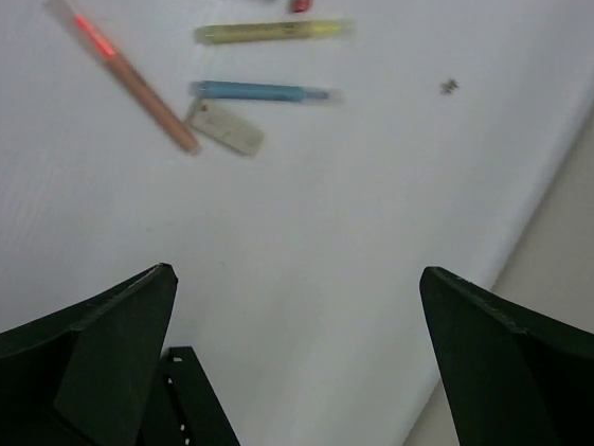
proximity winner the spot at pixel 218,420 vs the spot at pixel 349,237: the spot at pixel 218,420
